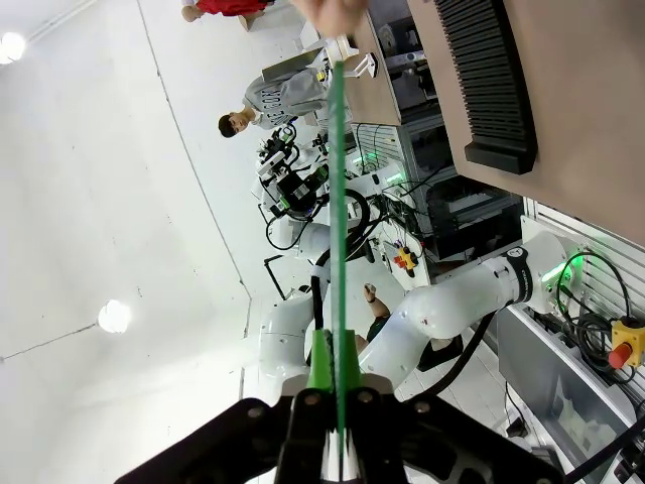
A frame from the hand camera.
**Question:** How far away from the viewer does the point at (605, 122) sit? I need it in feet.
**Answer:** 1.1 ft

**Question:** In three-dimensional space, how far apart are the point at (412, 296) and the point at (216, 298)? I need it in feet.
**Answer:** 16.7 ft

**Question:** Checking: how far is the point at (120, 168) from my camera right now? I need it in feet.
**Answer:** 14.6 ft

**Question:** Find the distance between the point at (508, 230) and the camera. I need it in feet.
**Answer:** 7.3 ft

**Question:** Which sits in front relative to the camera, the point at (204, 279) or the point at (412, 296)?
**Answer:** the point at (412, 296)

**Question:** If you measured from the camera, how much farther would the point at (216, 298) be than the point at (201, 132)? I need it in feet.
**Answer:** 2.9 ft

